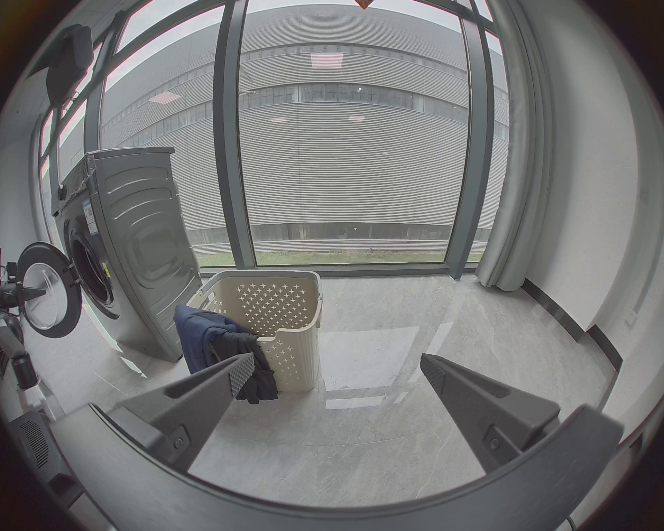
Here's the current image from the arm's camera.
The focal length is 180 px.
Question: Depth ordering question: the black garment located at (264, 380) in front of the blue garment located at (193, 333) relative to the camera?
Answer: no

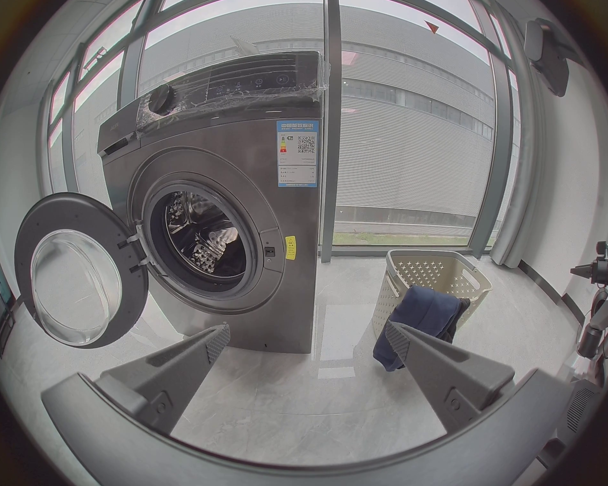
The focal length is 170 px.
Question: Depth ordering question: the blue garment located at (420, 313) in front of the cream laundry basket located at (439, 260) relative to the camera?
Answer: yes

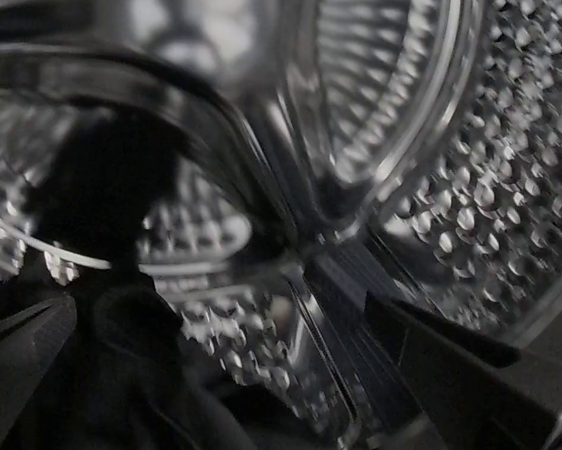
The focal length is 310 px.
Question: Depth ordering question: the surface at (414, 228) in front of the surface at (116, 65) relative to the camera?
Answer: no

